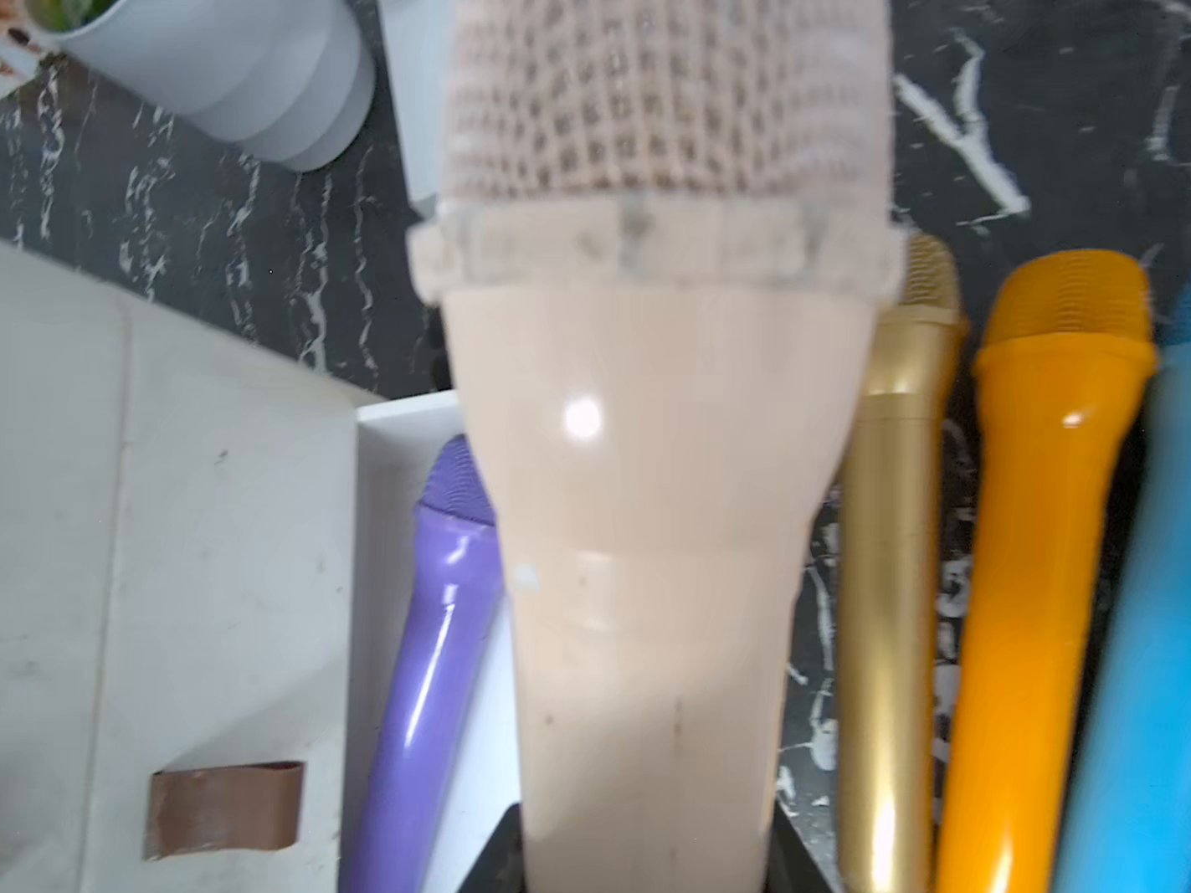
Give me the depth of the brown handle at [214, 807].
(1) 25 cm (2) 15 cm
2
Does the brown handle at [214, 807] have a width larger than 1 cm?
(1) Yes (2) No
1
What's the camera's distance to the purple microphone at [454, 549]?
(1) 23 cm (2) 15 cm
1
